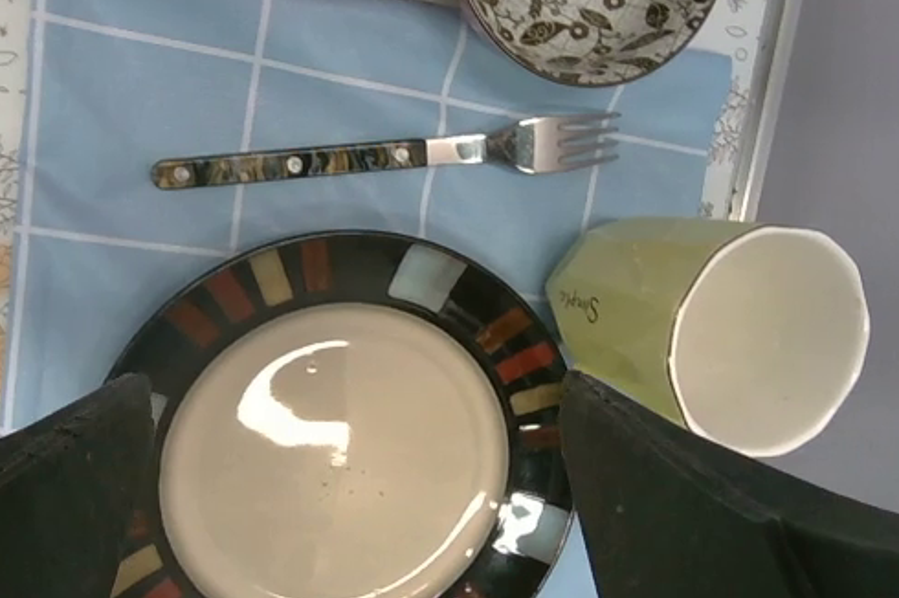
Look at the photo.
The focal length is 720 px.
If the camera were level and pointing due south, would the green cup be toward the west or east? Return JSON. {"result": "west"}
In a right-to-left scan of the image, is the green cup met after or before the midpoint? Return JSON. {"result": "before"}
